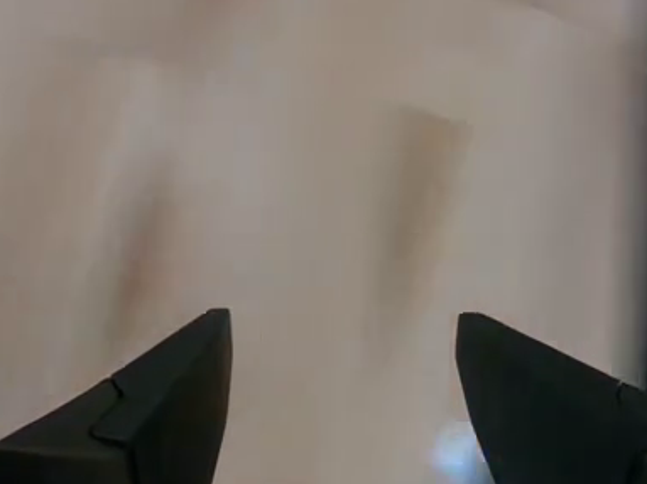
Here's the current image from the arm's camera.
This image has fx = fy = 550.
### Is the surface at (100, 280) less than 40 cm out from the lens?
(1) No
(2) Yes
(2) Yes

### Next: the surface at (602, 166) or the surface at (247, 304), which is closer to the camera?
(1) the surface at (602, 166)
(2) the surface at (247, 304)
(2) the surface at (247, 304)

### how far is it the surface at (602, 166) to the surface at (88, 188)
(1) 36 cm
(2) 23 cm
(2) 23 cm

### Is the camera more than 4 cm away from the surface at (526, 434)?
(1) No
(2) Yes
(2) Yes

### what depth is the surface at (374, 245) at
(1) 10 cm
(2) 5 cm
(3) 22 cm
(3) 22 cm

